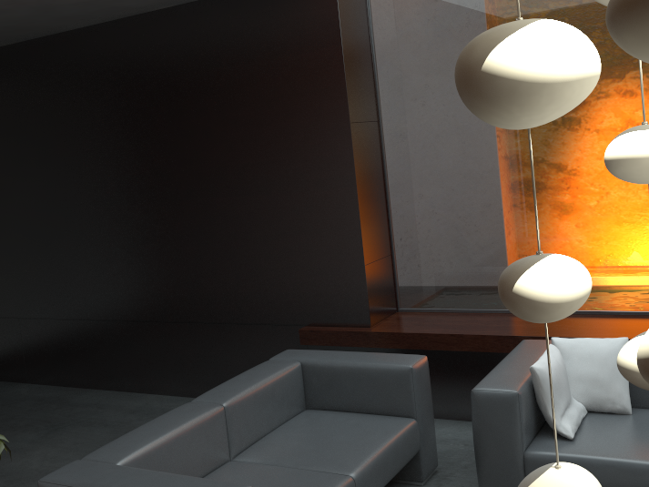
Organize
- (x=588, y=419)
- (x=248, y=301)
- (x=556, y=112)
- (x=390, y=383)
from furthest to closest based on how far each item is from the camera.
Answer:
(x=248, y=301)
(x=390, y=383)
(x=588, y=419)
(x=556, y=112)

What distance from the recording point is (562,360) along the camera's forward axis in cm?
404

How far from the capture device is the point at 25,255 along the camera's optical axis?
7.03 m

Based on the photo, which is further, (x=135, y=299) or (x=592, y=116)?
(x=135, y=299)

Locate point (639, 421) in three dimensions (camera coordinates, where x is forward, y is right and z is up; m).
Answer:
(3.95, 1.50, -0.85)

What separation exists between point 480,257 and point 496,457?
6.50ft

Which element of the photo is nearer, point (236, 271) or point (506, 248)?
point (506, 248)

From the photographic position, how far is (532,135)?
17.3ft

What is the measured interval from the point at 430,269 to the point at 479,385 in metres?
1.94

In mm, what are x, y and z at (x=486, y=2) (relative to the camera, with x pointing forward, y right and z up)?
(5260, 1061, 1580)

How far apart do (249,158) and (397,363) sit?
2.08m

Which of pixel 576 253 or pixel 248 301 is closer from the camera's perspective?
pixel 576 253

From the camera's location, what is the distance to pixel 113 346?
6.70 metres

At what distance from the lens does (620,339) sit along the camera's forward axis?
13.5ft

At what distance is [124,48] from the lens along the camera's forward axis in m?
6.15

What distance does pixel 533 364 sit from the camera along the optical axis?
3846mm

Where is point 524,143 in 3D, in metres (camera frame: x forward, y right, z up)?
(5.29, 1.30, 0.65)

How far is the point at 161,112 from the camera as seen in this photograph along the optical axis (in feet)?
19.9

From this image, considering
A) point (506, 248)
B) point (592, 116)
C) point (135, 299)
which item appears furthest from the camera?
point (135, 299)

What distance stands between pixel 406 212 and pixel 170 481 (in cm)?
315

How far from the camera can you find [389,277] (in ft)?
19.0

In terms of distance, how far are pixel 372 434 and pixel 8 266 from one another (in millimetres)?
4392

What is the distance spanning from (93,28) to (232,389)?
3.50 metres
